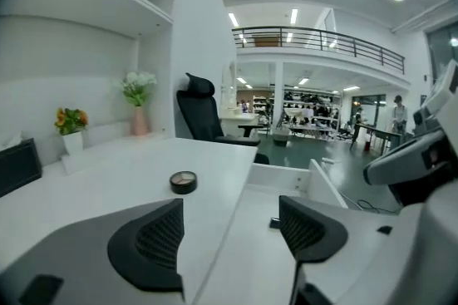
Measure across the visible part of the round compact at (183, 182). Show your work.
Real span ≈ 4.4 cm
Edge pixels: (169, 182), (196, 182)
Apparent span = 196 − 169 = 27 px
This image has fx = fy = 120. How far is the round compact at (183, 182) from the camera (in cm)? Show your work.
Distance from the camera = focal length × real span / apparent span = 120 × 4.4 / 27 = 19.6 cm
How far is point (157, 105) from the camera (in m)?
0.501
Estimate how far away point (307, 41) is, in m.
3.071
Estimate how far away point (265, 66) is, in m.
3.887
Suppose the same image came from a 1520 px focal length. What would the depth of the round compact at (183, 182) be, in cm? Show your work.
Distance from the camera = focal length × real span / apparent span = 1520 × 4.4 / 27 = 247.7 cm
